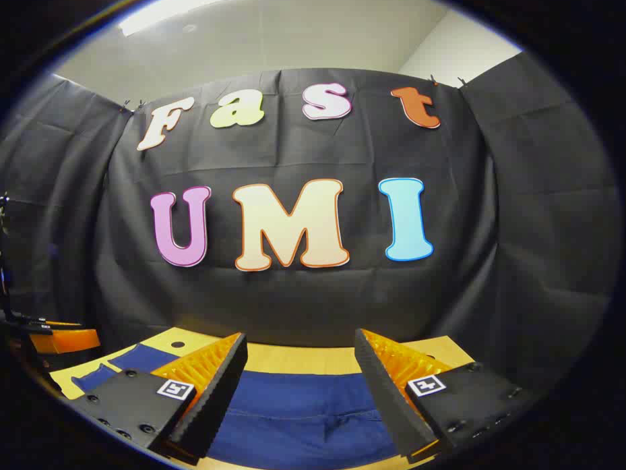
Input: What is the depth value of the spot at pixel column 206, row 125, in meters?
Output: About 0.687 m.
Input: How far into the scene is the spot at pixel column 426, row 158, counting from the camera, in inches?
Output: About 26.8 in.
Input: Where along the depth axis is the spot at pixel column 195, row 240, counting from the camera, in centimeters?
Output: About 65.5 cm.
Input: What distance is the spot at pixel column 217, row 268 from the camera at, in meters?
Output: About 0.665 m.
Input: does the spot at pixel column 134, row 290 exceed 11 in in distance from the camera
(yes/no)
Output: Yes.
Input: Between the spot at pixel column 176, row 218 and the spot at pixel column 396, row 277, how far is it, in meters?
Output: About 0.799 m.
